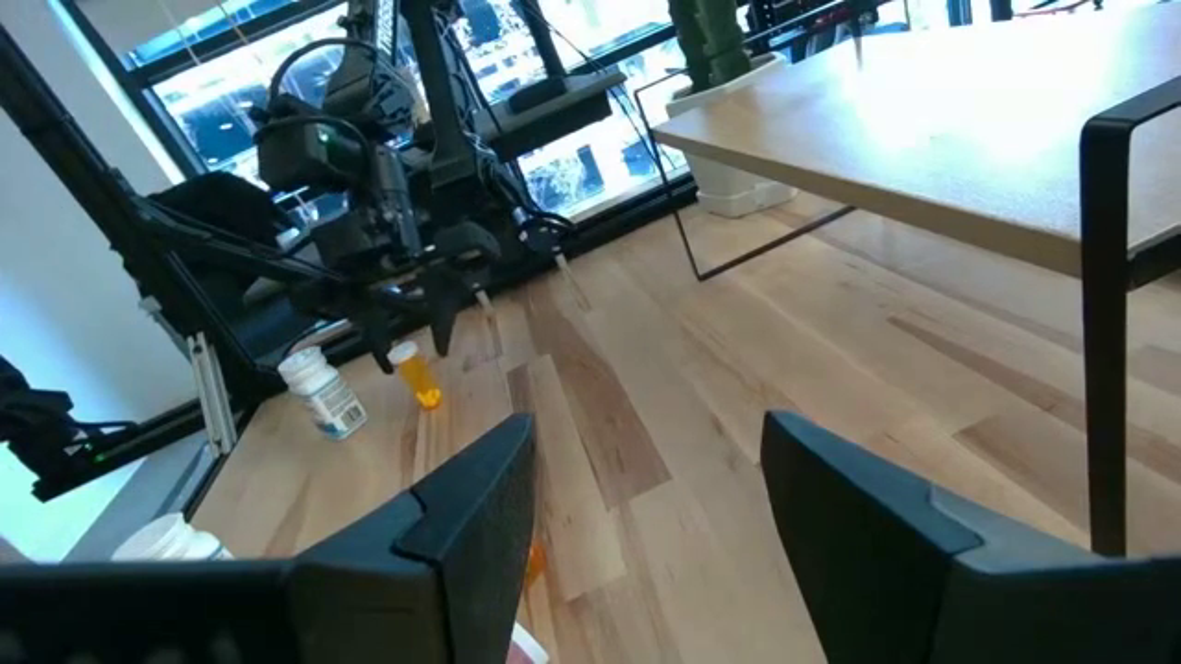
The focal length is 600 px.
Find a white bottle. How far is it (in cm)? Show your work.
Location: (314, 379)
Opposite edges: (294, 354), (351, 431)
Size in pixels = √((351 − 294)² + (431 − 354)²) = 96 px
Real size ≈ 8.9 cm
Depth = focal length × real size ÷ size in pixels = 600 × 8.9 ÷ 96 = 55.6 cm
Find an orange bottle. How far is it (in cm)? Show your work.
Location: (408, 358)
Opposite edges: (399, 344), (433, 406)
Size in pixels = √((433 − 399)² + (406 − 344)²) = 71 px
Real size ≈ 6.3 cm
Depth = focal length × real size ÷ size in pixels = 600 × 6.3 ÷ 71 = 53.2 cm
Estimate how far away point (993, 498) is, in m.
0.26
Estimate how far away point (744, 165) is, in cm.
33.6
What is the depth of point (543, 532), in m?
0.35
